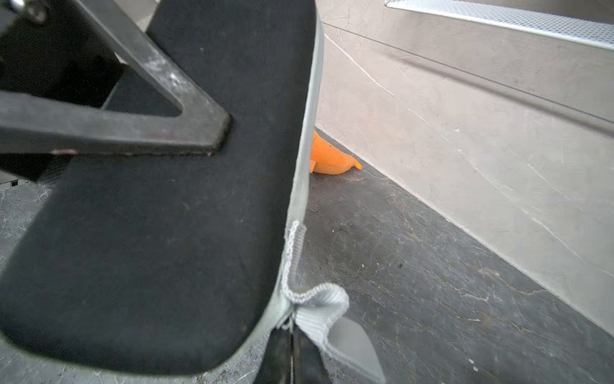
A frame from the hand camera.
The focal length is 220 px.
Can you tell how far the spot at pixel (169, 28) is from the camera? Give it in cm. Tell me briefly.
Approximately 10.0 cm.
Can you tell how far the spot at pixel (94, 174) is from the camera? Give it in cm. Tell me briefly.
Approximately 7.1 cm.
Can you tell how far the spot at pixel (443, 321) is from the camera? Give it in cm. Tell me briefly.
Approximately 30.3 cm.
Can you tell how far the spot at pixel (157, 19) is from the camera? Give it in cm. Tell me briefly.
Approximately 10.1 cm.
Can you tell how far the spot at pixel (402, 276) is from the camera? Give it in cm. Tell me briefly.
Approximately 34.1 cm.
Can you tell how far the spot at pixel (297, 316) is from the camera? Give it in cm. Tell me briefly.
Approximately 7.8 cm.
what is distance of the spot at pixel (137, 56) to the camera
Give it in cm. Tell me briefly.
Roughly 7.9 cm.
